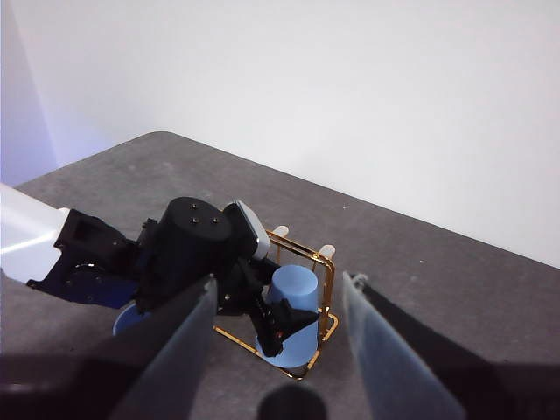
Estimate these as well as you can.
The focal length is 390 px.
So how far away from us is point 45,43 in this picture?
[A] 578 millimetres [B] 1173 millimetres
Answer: [B] 1173 millimetres
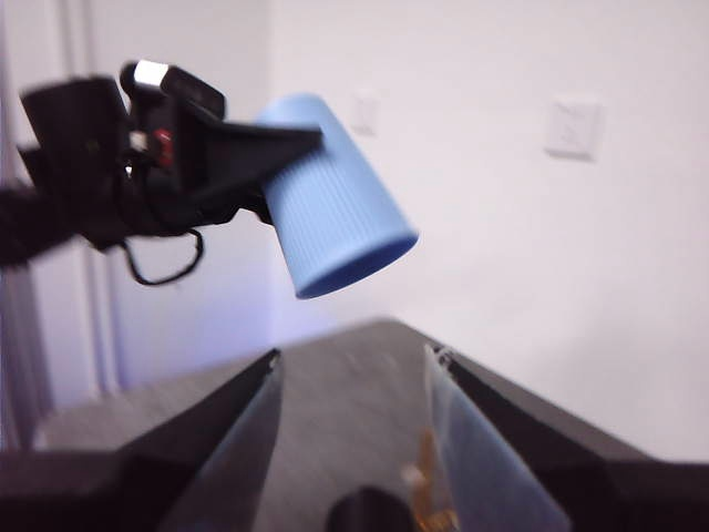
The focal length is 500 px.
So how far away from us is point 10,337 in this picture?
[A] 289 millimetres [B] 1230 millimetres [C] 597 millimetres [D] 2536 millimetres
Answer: [B] 1230 millimetres
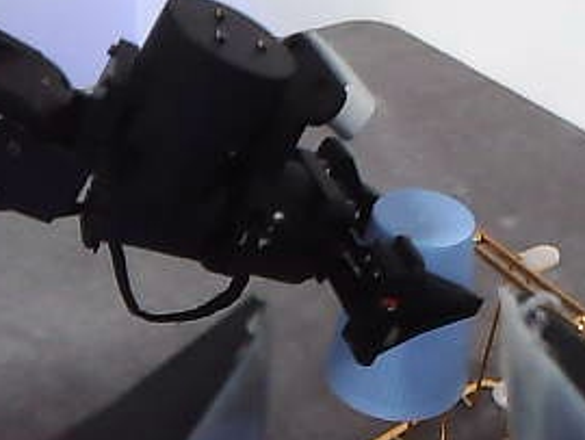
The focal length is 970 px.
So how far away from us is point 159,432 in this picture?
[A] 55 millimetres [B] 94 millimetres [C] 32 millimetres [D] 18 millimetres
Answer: [B] 94 millimetres
